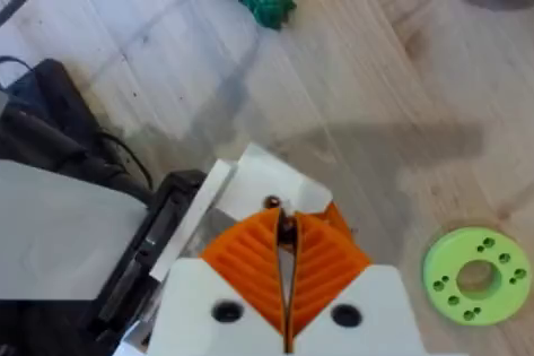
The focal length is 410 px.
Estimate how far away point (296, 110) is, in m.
0.389
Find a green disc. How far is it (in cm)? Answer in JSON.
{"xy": [476, 305], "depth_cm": 37.2}
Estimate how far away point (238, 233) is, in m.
0.157
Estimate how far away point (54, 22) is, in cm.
41.4
